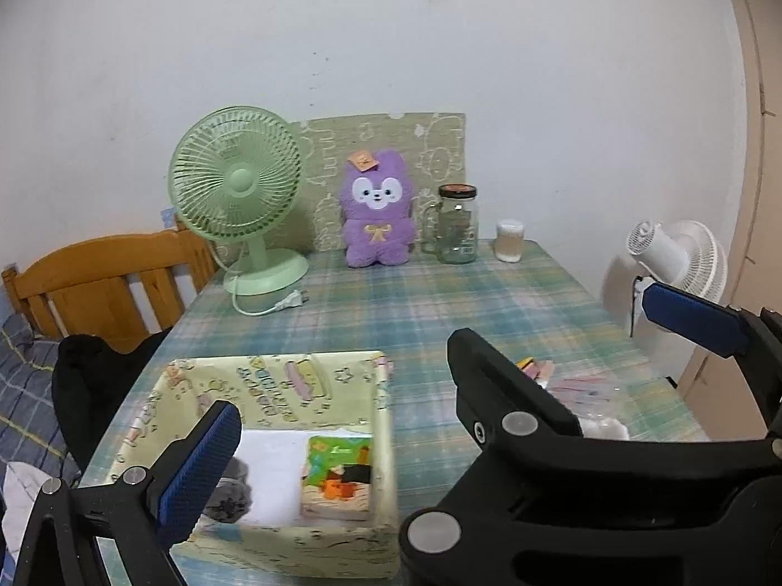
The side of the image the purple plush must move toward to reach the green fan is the left.
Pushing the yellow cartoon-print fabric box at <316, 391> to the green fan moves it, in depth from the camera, farther
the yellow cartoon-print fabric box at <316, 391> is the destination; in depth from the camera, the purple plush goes closer
